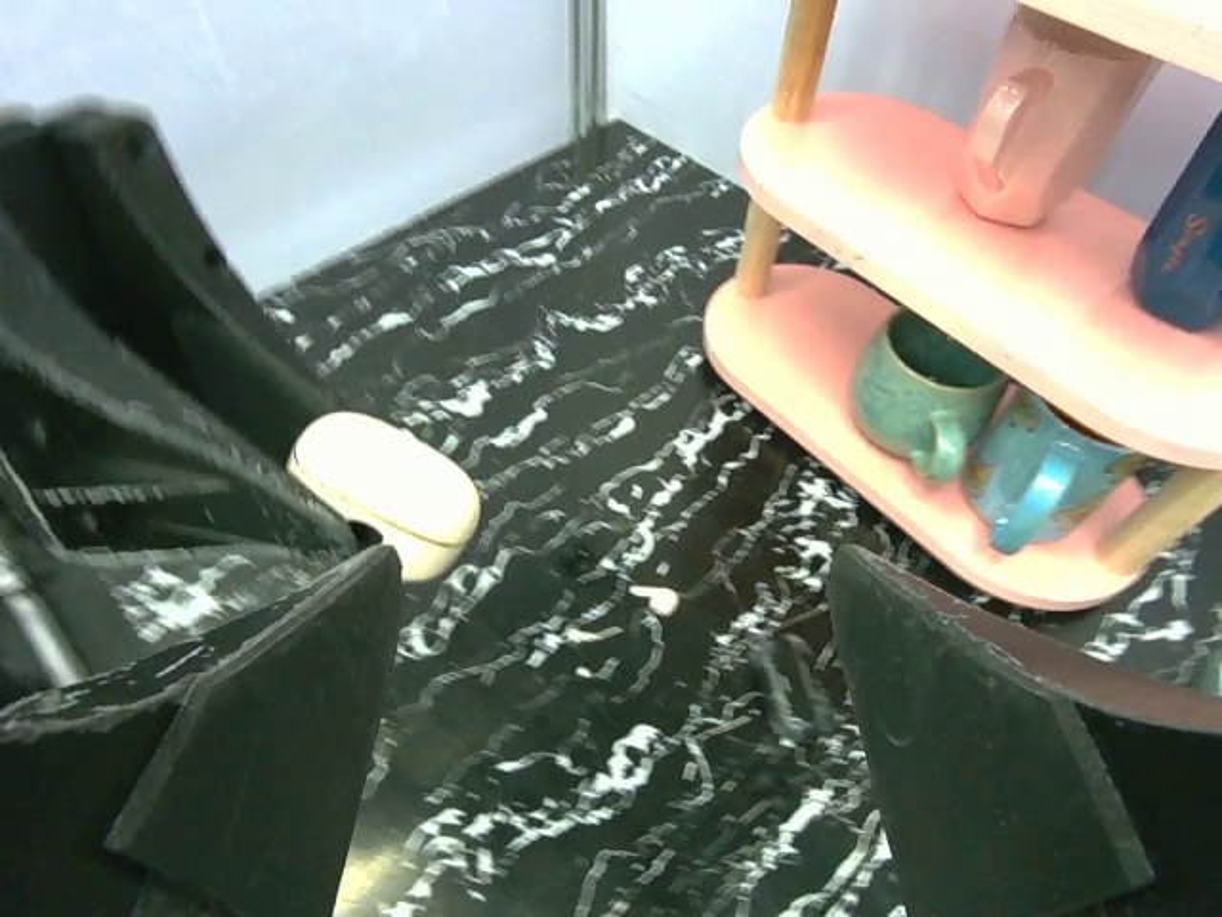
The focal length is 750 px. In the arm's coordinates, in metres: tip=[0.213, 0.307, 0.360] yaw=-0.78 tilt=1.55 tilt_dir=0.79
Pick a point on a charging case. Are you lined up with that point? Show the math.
Charging case: at (388, 482)
Going straight down, the gripper lands at: (612, 889)
Error right in the picture ≈ -0.058 m
Error up in the picture ≈ 0.040 m
Picture right, in the arm's axes = (cos(yaw), sin(yaw)) = (cos(-0.78), sin(-0.78)) = (0.711, -0.703)
Picture up, in the arm's axes = (-sin(yaw), cos(yaw)) = (0.703, 0.711)
Move = error right × picture right + error up × picture up = -0.058 × (0.711, -0.703) + 0.040 × (0.703, 0.711) = (-0.013, 0.069) m
New position = tip + move = (0.213, 0.307) + (-0.013, 0.069) = (0.200, 0.376) m
Distance to move = √((-0.013)² + 0.069²) = 0.070 m
Lined up (within 0.02 m)? 0.070 ≥ 0.02, so no
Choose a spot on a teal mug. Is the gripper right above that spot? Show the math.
Teal mug: at (927, 396)
Going straight down, the gripper lands at: (612, 889)
Error right in the picture ≈ 0.213 m
Error up in the picture ≈ 0.277 m
Picture right, in the arm's axes = (cos(yaw), sin(yaw)) = (cos(-0.78), sin(-0.78)) = (0.711, -0.703)
Picture up, in the arm's axes = (-sin(yaw), cos(yaw)) = (0.703, 0.711)
Move = error right × picture right + error up × picture up = 0.213 × (0.711, -0.703) + 0.277 × (0.703, 0.711) = (0.346, 0.047) m
New position = tip + move = (0.213, 0.307) + (0.346, 0.047) = (0.559, 0.354) m
Distance to move = √(0.346² + 0.047²) = 0.349 m
Lined up (within 0.02 m)? 0.349 ≥ 0.02, so no
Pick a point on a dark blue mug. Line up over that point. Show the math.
Dark blue mug: at (1177, 262)
Going straight down, the gripper lands at: (612, 889)
Error right in the picture ≈ 0.305 m
Error up in the picture ≈ 0.259 m
Picture right, in the arm's axes = (cos(yaw), sin(yaw)) = (cos(-0.78), sin(-0.78)) = (0.711, -0.703)
Picture up, in the arm's axes = (-sin(yaw), cos(yaw)) = (0.703, 0.711)
Move = error right × picture right + error up × picture up = 0.305 × (0.711, -0.703) + 0.259 × (0.703, 0.711) = (0.399, -0.030) m
New position = tip + move = (0.213, 0.307) + (0.399, -0.030) = (0.612, 0.277) m
Distance to move = √(0.399² + (-0.030)²) = 0.400 m
Lined up to begin with (within 0.02 m)? 0.400 ≥ 0.02, so no
